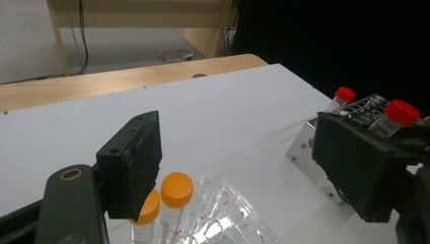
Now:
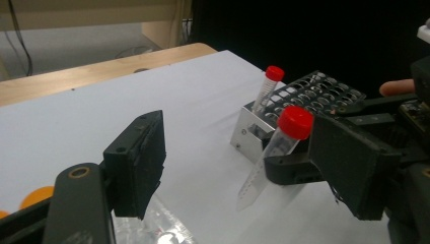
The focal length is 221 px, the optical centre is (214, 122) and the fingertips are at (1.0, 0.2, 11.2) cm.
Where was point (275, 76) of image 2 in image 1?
[346, 97]
